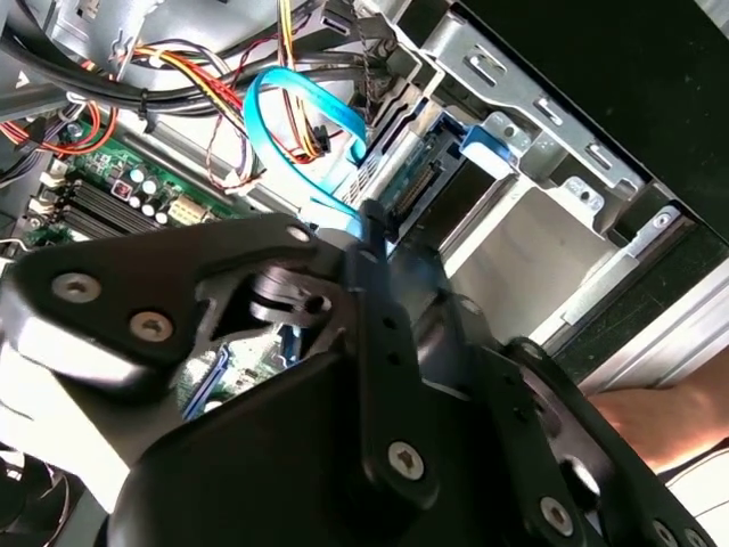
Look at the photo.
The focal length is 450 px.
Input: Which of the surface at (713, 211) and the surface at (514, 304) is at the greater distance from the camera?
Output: surface at (514, 304)
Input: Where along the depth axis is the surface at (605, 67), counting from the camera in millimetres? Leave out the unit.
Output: 118
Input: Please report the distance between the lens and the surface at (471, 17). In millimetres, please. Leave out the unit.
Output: 115
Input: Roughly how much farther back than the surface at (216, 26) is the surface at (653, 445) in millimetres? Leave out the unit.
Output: 120
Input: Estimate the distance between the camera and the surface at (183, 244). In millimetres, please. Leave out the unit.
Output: 88
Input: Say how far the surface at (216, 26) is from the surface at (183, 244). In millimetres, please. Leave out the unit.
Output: 224
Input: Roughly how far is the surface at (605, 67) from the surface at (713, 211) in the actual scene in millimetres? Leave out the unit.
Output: 60
